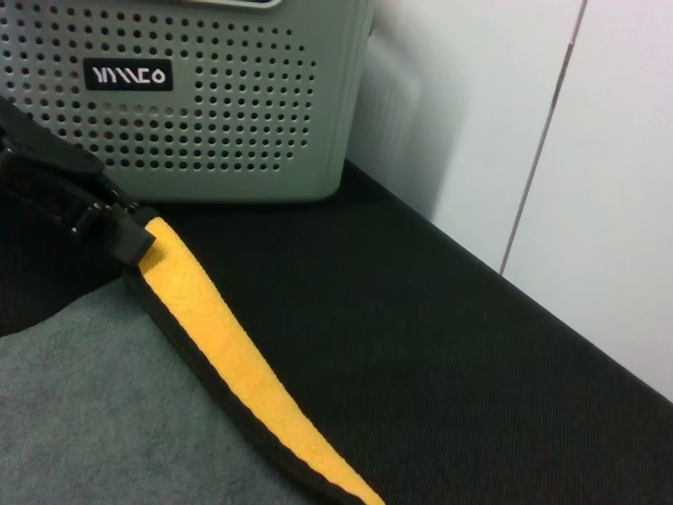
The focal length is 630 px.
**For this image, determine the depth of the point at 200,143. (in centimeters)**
47 cm

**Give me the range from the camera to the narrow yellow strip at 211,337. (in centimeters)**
33 cm

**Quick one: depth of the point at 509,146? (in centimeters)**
49 cm

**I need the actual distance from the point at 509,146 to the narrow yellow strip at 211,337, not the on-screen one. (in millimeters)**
285 mm

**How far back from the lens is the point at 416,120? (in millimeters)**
585 mm

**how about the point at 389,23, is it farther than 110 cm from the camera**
no

